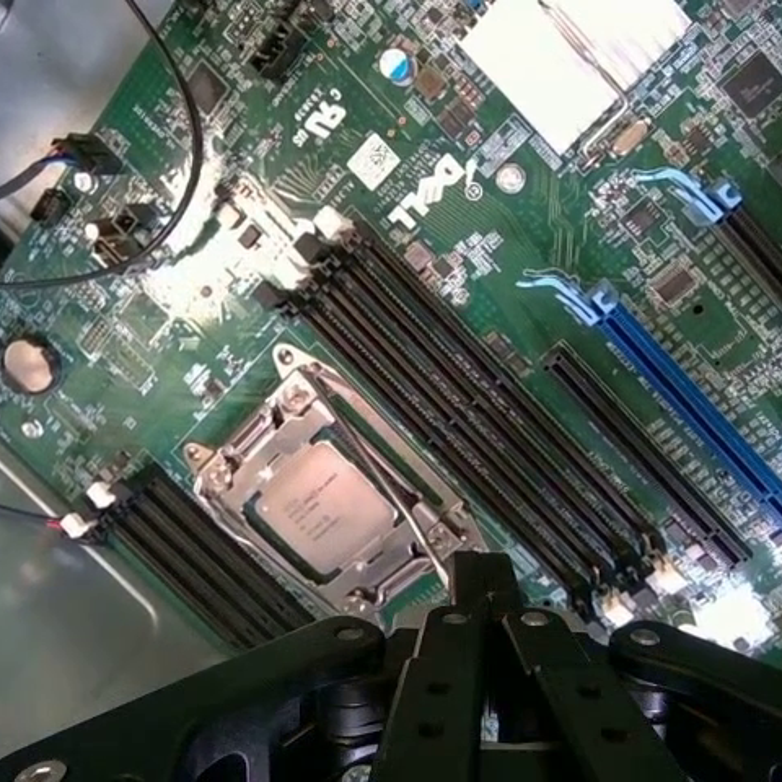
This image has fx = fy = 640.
[INFO] the silver heatsink at (587, 57)–the cpu at (320, 502) distance: 16.1 cm
[INFO] width across the cpu at (320, 502): 4.2 cm
[INFO] nearer of the cpu at (320, 502) and the silver heatsink at (587, 57): the silver heatsink
